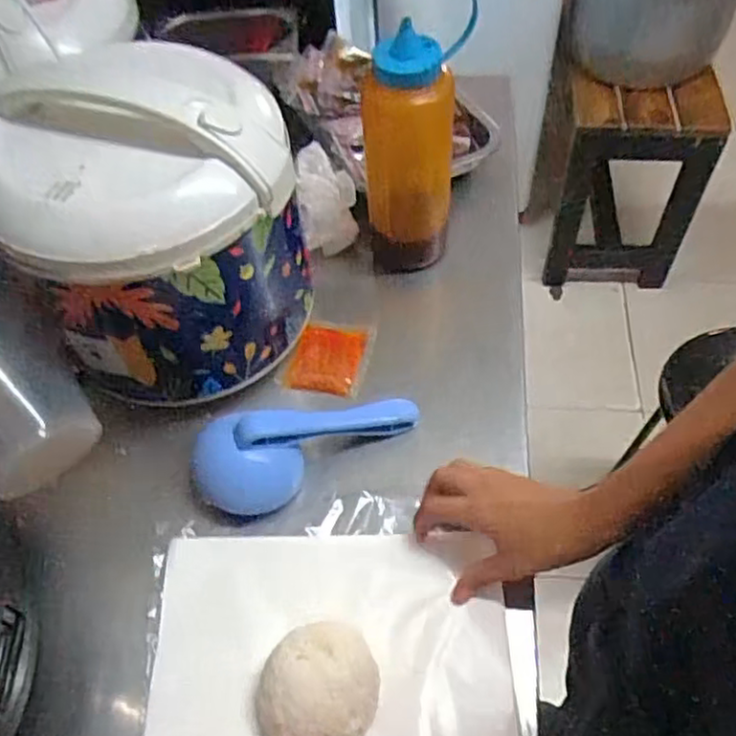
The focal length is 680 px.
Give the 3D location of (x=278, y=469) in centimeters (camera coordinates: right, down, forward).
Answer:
(-7.7, 8.7, 58.2)

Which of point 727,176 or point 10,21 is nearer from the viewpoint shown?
point 10,21

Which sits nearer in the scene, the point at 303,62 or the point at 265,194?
the point at 265,194

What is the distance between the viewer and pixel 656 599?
42.2 centimetres

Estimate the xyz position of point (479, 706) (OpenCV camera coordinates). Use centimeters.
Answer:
(8.2, 24.9, 48.7)

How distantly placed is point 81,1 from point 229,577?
0.54 m

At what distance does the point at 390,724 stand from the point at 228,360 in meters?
0.32

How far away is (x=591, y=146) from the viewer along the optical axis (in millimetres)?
1432

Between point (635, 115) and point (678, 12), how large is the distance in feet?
1.50

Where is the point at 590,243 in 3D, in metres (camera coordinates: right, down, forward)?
(0.513, -0.286, 1.616)

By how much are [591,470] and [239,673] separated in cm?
103.5

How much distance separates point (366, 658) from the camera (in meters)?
0.49

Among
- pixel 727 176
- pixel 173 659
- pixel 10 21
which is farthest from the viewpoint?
pixel 727 176

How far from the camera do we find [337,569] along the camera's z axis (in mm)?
549

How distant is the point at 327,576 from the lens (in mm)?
547

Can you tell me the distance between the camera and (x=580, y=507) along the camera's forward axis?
0.46 meters

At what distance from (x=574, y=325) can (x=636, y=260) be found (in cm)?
20.6

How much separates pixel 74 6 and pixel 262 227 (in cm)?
31.5

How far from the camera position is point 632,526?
436mm

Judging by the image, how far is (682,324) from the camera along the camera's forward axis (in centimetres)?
175.9

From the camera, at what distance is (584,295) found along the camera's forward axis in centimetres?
169.7

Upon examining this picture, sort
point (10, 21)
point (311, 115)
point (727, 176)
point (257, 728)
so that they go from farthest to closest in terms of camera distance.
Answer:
1. point (727, 176)
2. point (311, 115)
3. point (10, 21)
4. point (257, 728)

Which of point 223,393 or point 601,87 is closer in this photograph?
point 223,393
